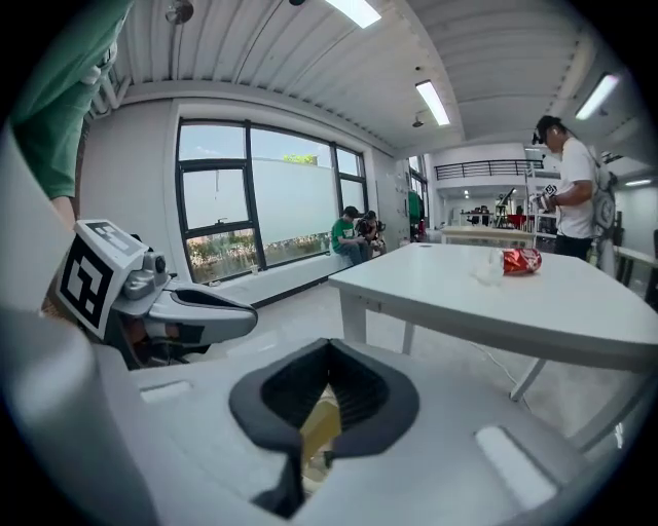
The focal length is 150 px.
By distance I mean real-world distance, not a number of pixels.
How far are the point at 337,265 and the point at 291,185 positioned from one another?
1.527 metres

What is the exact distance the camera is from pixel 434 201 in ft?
15.938

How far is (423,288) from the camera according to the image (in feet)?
0.872

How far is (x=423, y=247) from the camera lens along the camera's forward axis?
61.2cm

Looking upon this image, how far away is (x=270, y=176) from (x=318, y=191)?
0.866 m

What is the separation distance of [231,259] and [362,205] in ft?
9.341

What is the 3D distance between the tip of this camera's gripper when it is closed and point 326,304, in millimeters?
1764

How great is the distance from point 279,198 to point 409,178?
432.0 centimetres

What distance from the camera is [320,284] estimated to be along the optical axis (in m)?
2.457

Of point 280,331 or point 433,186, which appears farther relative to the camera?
point 433,186

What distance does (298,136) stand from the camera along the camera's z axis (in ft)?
7.053

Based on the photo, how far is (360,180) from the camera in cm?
320.0

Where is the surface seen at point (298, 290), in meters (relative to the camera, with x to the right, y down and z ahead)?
(-0.450, 0.401, 2.212)

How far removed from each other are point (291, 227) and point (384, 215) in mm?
2028

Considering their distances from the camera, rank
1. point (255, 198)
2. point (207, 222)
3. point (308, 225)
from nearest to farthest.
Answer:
point (207, 222) < point (255, 198) < point (308, 225)

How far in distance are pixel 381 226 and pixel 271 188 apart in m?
2.031

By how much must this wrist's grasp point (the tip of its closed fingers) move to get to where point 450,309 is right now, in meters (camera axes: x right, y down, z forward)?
(0.186, 0.017, 0.083)

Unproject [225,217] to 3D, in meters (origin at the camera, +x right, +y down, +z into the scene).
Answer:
(-1.306, -0.573, 1.696)

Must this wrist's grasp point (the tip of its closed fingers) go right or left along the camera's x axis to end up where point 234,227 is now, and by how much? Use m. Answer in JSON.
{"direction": "left", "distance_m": 1.207}

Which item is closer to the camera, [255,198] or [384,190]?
[255,198]

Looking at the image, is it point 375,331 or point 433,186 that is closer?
point 375,331

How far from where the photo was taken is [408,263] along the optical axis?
0.415m

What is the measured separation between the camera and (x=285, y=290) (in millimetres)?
2069

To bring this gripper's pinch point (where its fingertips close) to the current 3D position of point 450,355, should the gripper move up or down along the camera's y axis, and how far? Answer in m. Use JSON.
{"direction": "down", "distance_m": 0.567}

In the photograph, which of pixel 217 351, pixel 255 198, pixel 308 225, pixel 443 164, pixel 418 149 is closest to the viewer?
pixel 217 351

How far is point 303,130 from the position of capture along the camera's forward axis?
2115mm

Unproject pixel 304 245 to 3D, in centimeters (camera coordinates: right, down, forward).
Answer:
(-41.4, -29.7, 255.9)
